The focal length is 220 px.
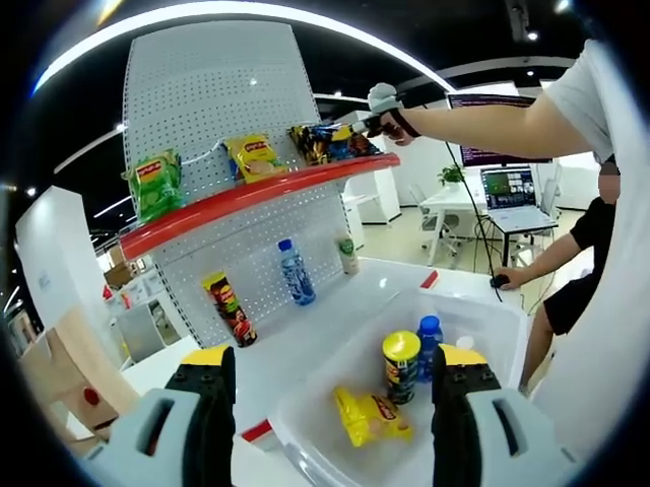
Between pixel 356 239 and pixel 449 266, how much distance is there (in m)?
1.758

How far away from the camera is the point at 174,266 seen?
1.567 feet

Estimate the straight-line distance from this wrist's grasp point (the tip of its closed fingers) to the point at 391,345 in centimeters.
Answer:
28.5

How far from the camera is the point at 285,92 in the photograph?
63.3cm

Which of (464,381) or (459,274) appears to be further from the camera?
(459,274)

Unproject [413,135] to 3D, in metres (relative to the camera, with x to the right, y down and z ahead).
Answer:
(0.184, -0.251, 0.411)

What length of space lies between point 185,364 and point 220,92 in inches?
29.83

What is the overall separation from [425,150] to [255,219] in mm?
4723

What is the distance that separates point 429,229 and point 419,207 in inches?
11.69

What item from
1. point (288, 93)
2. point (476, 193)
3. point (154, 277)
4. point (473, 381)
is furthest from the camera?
point (476, 193)

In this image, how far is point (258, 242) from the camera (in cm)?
64.3

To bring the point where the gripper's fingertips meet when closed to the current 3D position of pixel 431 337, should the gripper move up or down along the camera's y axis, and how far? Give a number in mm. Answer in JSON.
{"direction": "down", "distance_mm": 130}

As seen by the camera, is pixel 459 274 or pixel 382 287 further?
pixel 459 274

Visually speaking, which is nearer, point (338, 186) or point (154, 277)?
point (338, 186)

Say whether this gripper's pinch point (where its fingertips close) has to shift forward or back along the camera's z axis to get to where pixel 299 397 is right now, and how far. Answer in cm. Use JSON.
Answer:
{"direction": "forward", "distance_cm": 16.1}

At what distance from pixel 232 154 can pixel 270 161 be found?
123 millimetres

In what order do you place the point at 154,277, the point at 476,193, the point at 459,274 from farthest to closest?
the point at 476,193
the point at 154,277
the point at 459,274

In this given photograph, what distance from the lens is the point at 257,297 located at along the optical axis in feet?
2.119

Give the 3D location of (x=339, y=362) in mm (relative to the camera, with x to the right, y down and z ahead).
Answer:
(13, 210, 347)

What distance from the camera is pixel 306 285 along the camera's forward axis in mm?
643

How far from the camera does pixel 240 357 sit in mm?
471

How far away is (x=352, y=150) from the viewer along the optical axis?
517mm

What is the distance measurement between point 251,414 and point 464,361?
1.348ft

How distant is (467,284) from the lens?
735mm

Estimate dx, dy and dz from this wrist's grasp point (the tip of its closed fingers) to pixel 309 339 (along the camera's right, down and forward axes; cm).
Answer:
(-5.6, 18.2, 37.7)

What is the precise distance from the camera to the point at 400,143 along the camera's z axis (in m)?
0.479

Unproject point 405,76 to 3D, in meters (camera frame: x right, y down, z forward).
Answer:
(1.346, -3.125, 2.829)
